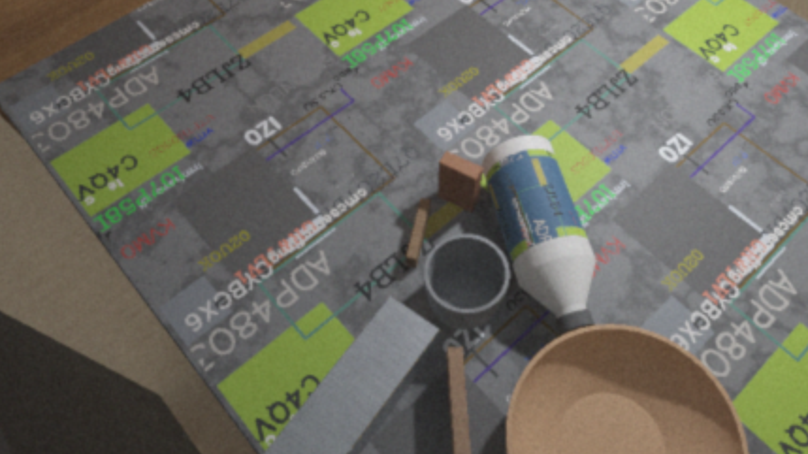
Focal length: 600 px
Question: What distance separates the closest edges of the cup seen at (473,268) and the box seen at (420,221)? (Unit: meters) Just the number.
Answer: 0.018

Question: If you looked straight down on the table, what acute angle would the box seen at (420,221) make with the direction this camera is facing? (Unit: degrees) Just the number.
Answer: 18

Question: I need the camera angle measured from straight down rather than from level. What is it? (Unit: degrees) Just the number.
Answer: 28

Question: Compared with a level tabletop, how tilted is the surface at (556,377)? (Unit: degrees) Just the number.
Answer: 41

